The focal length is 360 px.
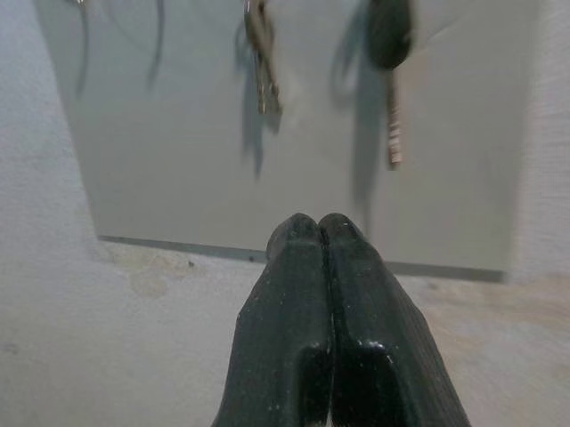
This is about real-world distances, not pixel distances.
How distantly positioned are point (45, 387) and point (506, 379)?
1.483ft

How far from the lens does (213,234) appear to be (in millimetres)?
240

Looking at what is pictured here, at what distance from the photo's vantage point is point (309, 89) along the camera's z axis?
0.184 meters

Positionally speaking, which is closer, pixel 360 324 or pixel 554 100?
pixel 360 324

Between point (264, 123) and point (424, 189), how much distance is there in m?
0.091

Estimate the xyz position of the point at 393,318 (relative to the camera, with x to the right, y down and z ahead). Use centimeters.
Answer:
(1.9, 1.9, 6.2)

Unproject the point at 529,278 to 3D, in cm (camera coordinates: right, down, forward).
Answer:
(12.3, 3.5, 17.8)

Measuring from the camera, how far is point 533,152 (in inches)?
6.26

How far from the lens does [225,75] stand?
0.197m

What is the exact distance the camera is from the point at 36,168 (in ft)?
0.937

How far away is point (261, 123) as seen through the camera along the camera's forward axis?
199 millimetres

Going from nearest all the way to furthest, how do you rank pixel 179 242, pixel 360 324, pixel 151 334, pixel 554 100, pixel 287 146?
pixel 360 324, pixel 554 100, pixel 287 146, pixel 179 242, pixel 151 334

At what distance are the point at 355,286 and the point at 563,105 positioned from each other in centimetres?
14.5

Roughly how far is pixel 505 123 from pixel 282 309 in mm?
149

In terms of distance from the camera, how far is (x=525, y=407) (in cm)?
20.2

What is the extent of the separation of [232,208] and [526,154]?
0.159m

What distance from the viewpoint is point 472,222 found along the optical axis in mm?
178

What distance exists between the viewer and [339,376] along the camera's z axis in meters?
0.061

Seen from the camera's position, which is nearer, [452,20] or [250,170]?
[452,20]

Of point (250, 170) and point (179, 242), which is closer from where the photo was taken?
point (250, 170)

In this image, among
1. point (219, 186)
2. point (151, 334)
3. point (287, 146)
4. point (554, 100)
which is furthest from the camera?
point (151, 334)

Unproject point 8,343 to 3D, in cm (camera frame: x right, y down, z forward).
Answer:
(-30.6, 15.0, 39.6)

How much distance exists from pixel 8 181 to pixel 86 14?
171mm
